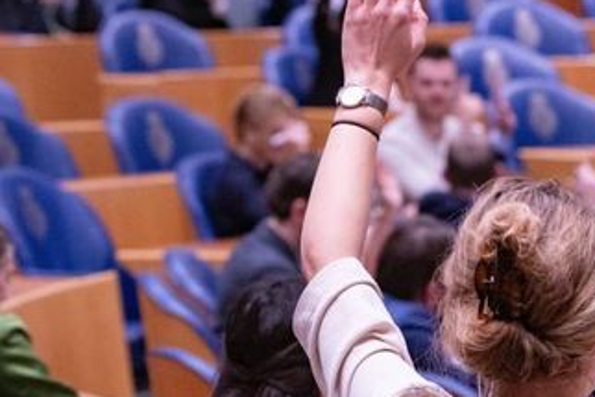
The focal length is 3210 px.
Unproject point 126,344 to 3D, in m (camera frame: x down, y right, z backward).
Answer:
(0.42, -0.49, -9.13)

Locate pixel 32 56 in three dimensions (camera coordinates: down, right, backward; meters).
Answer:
(-0.70, -1.31, -15.89)

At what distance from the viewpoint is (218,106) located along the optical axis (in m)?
14.5

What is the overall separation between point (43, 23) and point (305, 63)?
2.32 meters

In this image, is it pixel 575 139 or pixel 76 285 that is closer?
pixel 76 285

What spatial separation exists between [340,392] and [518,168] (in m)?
9.01

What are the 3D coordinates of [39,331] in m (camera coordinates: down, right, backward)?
(0.34, -0.65, -8.14)

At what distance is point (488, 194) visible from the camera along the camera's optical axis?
326 cm

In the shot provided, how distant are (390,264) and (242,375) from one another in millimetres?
2389

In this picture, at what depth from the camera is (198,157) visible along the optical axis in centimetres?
1105

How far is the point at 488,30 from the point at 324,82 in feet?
7.84

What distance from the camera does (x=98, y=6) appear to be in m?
18.0

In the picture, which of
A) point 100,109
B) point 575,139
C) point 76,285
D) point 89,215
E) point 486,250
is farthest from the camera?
point 100,109

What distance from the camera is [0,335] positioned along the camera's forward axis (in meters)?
6.38

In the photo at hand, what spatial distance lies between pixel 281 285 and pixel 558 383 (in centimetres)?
186

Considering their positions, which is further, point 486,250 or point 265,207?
point 265,207

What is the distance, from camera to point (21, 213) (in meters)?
10.2

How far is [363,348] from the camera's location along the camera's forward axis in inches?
129

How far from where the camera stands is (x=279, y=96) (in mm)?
10353

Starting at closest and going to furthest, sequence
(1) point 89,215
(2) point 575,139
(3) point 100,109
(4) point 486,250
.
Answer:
(4) point 486,250
(1) point 89,215
(2) point 575,139
(3) point 100,109

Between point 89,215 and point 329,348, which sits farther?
point 89,215

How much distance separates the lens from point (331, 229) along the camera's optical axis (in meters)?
3.36

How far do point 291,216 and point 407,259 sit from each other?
0.84 meters
